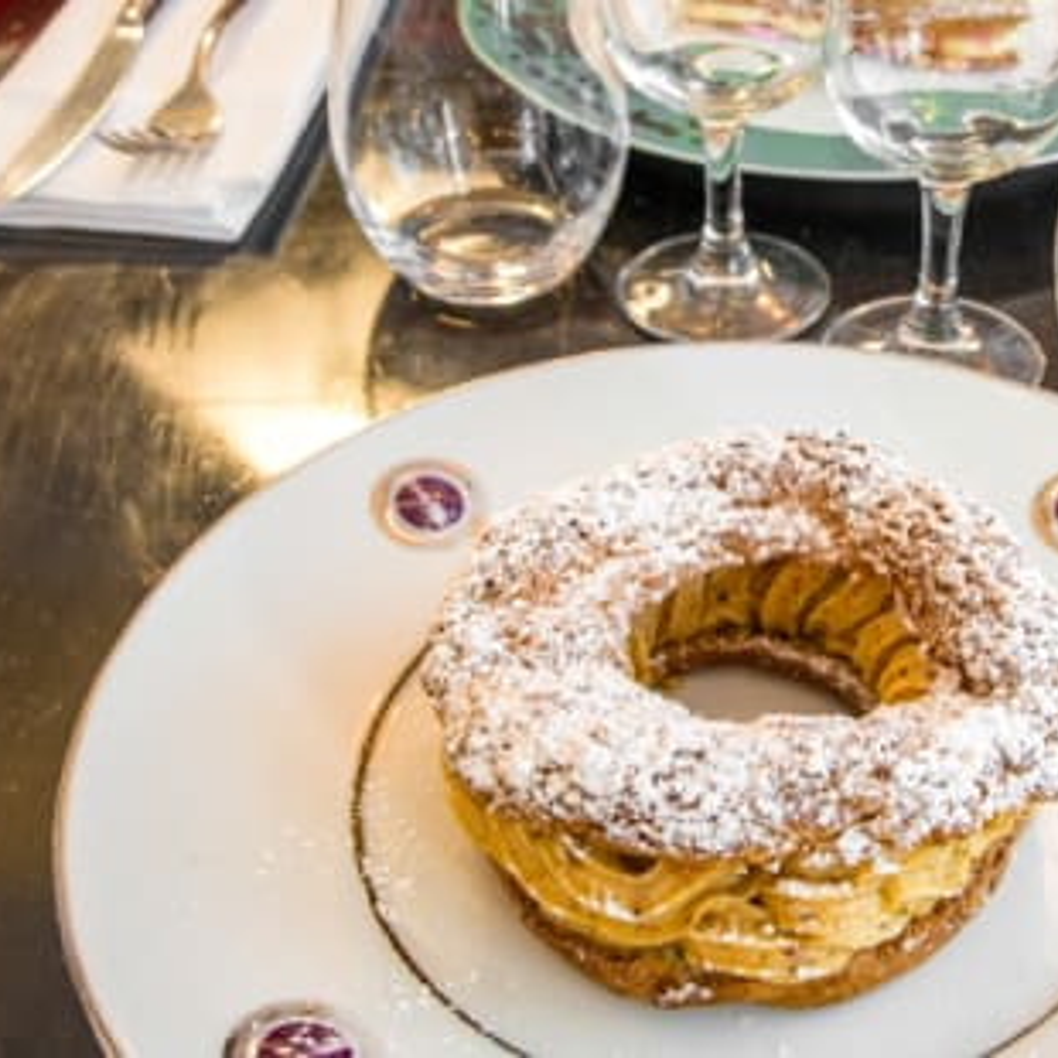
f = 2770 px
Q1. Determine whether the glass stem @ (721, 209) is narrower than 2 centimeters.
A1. yep

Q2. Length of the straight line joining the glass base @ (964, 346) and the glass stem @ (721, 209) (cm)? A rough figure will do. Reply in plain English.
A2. It's about 8 centimeters.

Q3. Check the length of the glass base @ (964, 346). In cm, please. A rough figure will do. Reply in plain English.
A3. It measures roughly 5 centimeters.

